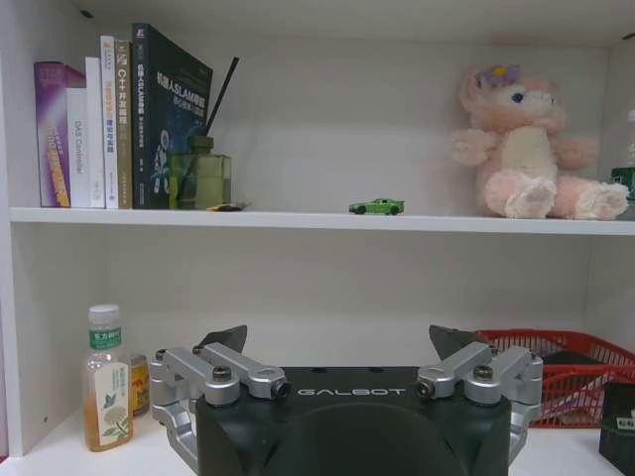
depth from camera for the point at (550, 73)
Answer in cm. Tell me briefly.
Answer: Roughly 73.9 cm.
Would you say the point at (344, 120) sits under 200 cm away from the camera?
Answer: Yes
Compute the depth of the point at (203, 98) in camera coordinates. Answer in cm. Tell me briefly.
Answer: 70.7 cm.
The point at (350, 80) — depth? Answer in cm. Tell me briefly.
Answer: Around 73.1 cm.
